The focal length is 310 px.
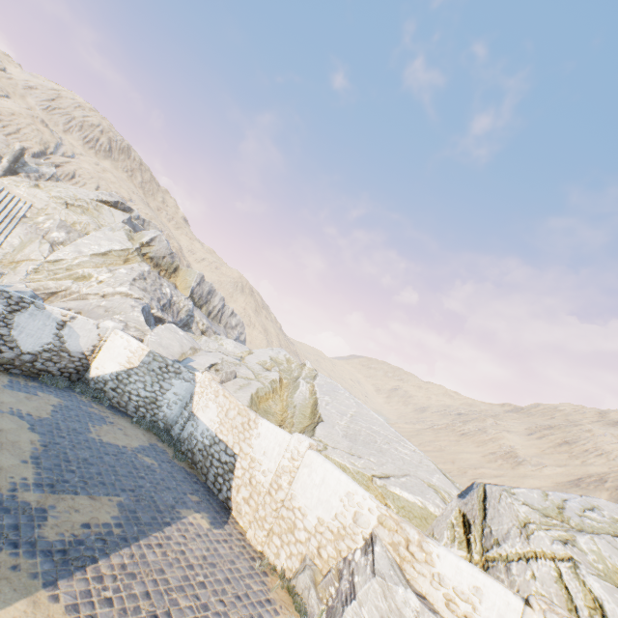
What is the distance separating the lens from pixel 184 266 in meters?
74.8

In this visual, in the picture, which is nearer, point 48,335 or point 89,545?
point 89,545

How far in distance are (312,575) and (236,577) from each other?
184 centimetres

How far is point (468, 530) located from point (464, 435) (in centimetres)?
7291

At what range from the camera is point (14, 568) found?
5125mm

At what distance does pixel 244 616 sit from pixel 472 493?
6.69 m

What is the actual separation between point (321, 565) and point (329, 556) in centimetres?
32

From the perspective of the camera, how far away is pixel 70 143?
7725 cm

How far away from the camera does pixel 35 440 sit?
28.9ft

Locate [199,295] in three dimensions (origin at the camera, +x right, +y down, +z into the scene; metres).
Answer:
(-13.07, -1.55, 36.84)

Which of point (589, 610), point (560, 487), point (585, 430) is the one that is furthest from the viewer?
point (585, 430)

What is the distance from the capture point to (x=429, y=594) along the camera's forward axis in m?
6.34

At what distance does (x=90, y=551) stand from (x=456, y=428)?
84.4 metres

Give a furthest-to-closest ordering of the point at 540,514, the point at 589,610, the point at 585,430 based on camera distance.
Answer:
the point at 585,430 → the point at 540,514 → the point at 589,610

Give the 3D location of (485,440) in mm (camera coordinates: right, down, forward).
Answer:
(37641, 28153, 66000)

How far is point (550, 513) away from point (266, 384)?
1363 centimetres

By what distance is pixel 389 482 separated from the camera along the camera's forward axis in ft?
35.3

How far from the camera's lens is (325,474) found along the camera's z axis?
8.81m

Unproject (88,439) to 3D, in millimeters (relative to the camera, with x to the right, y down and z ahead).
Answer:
(-7330, 4347, 10266)

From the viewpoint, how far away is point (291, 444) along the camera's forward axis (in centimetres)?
978

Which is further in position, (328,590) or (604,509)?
(604,509)

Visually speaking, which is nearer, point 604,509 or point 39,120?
point 604,509

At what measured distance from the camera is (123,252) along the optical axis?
32312 millimetres
